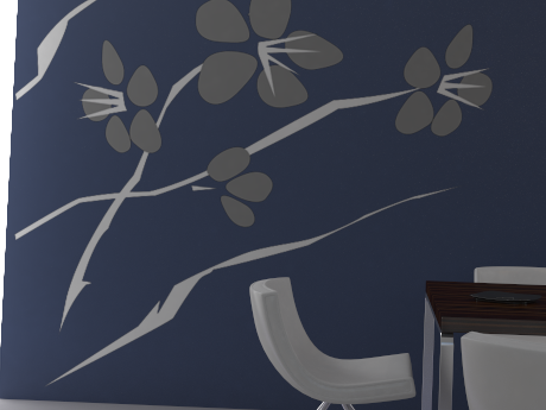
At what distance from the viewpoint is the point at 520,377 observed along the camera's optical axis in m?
2.67

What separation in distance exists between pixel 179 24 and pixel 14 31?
101 centimetres

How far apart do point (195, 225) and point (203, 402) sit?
35.5 inches

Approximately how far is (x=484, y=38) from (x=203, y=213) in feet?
5.59

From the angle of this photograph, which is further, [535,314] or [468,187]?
[468,187]

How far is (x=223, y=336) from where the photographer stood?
18.0 ft

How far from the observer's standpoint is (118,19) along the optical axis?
216 inches

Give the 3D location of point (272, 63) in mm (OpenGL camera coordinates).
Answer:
(-3, 729, -5416)

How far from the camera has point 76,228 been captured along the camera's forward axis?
218 inches

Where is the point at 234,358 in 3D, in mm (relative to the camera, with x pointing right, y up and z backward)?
(-192, -778, -5481)

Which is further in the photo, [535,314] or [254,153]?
[254,153]

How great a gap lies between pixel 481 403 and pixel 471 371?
89 mm

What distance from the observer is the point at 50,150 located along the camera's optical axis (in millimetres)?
5543

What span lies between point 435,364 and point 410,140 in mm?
1142

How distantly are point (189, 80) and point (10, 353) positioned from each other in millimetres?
1676

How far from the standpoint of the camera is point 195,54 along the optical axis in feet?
17.9

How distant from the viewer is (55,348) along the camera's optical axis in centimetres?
557

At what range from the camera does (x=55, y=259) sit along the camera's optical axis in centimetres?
556

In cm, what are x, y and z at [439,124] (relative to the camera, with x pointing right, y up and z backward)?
(85, 41, -534)

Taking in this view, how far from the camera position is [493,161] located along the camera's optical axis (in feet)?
17.4
